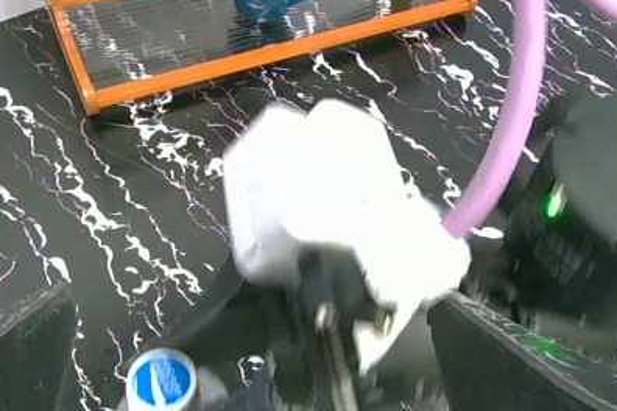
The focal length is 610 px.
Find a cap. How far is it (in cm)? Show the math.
Pixel: (162, 374)
Edge pixels: (126, 390), (195, 390)
Apparent size = 195 - 126 = 69 px
True size ≈ 2.8 cm
Depth = focal length * true size / apparent size = 610 * 2.8 / 69 = 24.8 cm
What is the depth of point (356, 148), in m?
0.162
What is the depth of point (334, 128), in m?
0.163
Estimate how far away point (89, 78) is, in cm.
67.2
